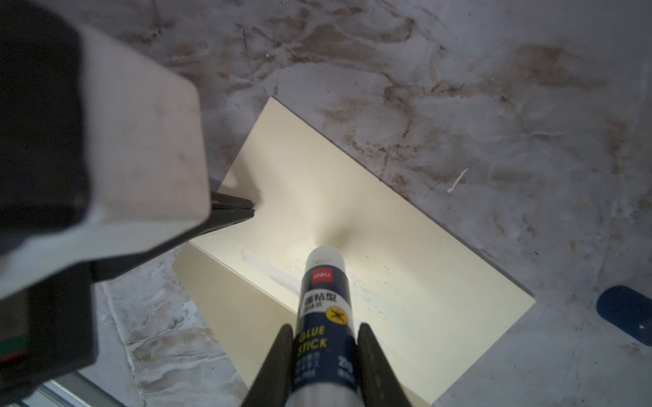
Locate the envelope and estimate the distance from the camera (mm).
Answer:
(377, 210), 159 mm

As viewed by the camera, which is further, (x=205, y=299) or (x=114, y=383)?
(x=114, y=383)

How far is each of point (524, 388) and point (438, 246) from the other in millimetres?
133

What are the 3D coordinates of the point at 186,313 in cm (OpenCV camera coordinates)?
(-10.6, 7.8, 18.3)

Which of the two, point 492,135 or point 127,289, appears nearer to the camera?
point 492,135

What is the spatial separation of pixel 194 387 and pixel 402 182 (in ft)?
0.74

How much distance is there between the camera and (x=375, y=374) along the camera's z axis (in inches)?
2.63

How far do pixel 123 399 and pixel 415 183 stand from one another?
11.34 inches

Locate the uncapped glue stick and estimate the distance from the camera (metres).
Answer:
(323, 295), 0.104 metres

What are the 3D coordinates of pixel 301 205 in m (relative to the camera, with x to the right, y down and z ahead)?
(-0.016, 0.001, 0.160)

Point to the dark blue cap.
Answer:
(635,314)

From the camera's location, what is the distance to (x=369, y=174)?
0.15 meters

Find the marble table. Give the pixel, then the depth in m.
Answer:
(506, 100), 0.142 m

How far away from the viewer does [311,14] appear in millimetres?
136

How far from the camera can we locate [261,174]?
156 millimetres

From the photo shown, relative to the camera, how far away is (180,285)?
0.583 ft

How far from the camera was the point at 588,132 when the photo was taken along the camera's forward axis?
0.475 feet

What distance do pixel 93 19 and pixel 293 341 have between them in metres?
0.20

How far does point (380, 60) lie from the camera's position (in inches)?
5.51

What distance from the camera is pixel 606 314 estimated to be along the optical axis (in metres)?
0.17

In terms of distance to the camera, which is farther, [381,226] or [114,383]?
[114,383]
